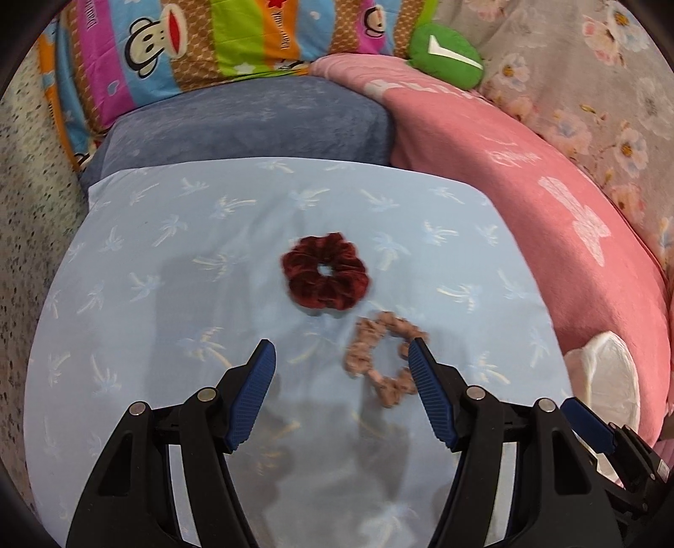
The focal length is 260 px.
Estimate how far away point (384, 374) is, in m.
0.20
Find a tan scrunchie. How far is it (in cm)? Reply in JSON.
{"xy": [370, 331], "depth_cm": 20.3}
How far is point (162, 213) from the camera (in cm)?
26.0
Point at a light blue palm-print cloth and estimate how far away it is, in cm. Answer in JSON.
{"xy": [169, 286], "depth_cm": 20.9}
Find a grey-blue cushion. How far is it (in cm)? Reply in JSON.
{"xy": [300, 116], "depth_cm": 48.7}
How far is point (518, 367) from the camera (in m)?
0.21
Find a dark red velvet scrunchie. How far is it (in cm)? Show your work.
Pixel: (340, 290)
Endpoints: (288, 284), (362, 262)
Apparent span = sqrt((362 - 288)^2 + (284 - 262)^2) = 77 px
Actual span: about 6.6 cm
Depth = focal length * actual span / apparent span = 260 * 6.6 / 77 = 22.3 cm
